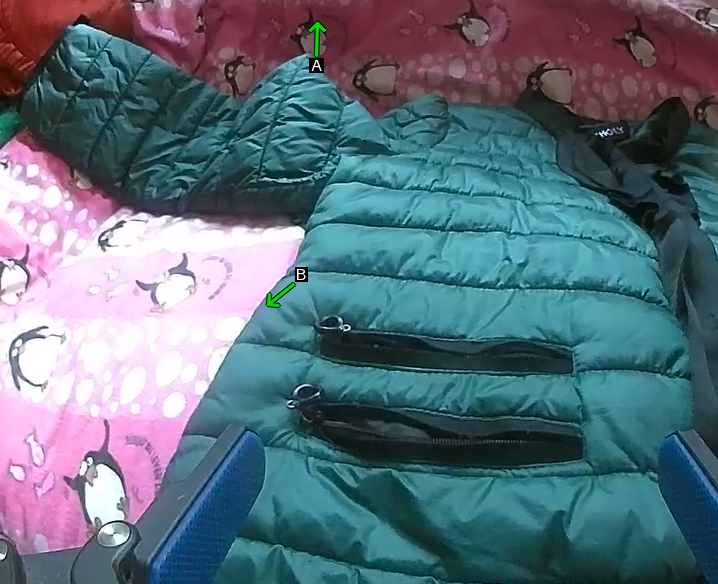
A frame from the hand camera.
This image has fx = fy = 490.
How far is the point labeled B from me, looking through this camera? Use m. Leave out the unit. 0.244
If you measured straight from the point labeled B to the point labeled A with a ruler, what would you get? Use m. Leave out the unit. 0.399
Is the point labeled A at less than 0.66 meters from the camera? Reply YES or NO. YES.
